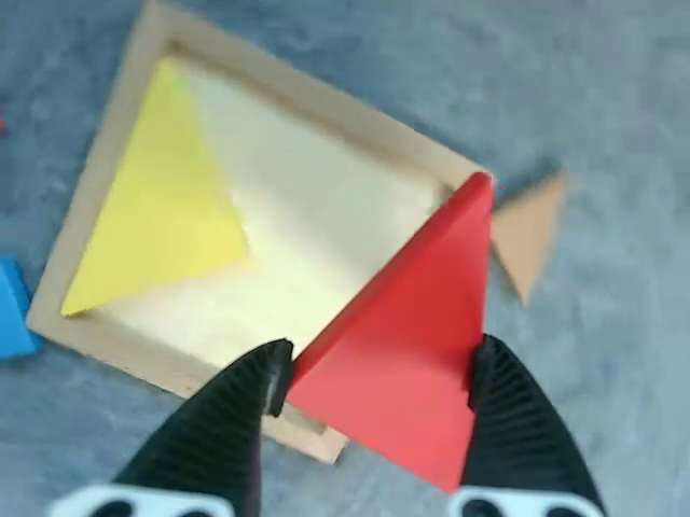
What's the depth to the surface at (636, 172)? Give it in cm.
About 16.9 cm.
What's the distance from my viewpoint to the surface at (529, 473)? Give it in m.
It's roughly 0.081 m from the lens.
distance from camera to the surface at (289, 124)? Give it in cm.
Looks like 16.2 cm.
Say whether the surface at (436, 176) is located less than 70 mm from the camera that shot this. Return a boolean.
False
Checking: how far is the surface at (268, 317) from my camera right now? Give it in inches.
Depth: 7.0 in.
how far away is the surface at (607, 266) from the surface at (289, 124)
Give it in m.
About 0.124 m.
